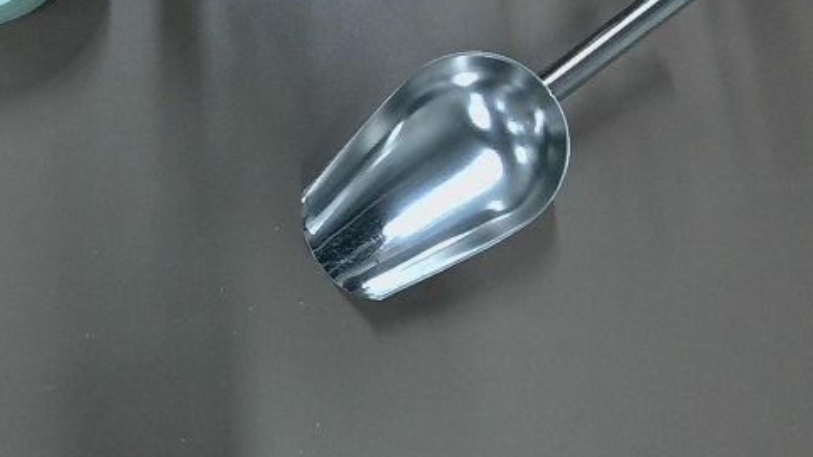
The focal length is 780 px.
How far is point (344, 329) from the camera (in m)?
0.419
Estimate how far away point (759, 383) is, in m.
0.415
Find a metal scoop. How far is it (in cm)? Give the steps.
Pixel: (459, 161)
Endpoints: (441, 57), (563, 179)
Span in the image = sqrt((563 - 441)^2 + (179 - 57)^2) = 173 px
Real span: about 8.8 cm
Distance = focal length * real span / span in the image = 780 * 8.8 / 173 = 39.7 cm
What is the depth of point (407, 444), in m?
0.407
